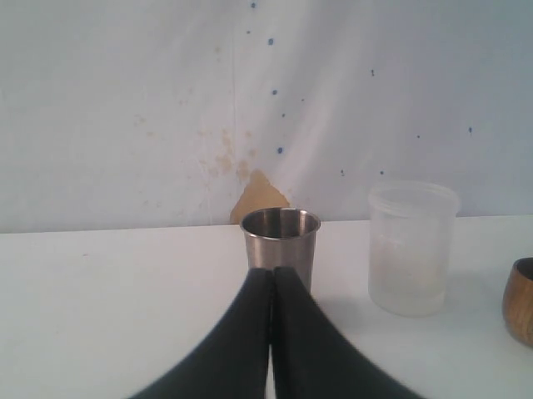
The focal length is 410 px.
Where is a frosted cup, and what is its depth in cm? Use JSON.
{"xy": [413, 214], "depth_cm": 43.0}
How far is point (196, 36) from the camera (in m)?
0.65
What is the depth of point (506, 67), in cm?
67.9
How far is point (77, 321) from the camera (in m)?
0.47
